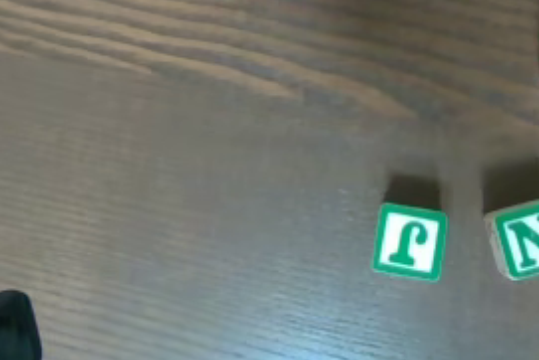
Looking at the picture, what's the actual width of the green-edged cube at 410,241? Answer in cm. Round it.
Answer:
It measures about 3cm.
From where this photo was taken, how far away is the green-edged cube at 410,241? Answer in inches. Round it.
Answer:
Looks like 11in.
